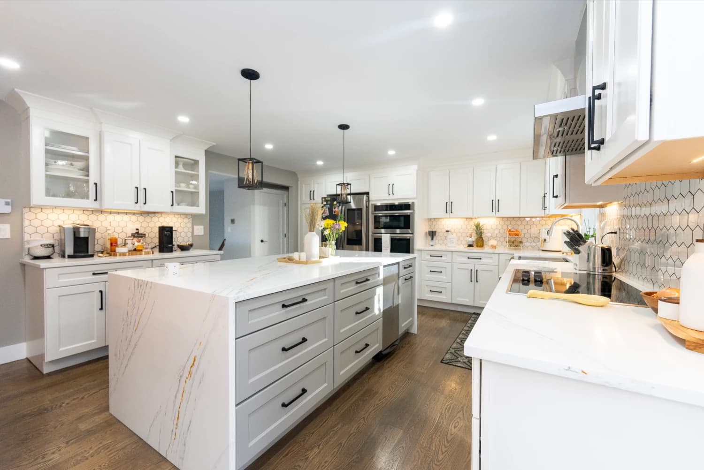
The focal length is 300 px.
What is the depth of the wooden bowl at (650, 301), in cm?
99.7
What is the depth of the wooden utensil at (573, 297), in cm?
114.3
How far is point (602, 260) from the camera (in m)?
1.921
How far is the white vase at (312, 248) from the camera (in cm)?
254.5
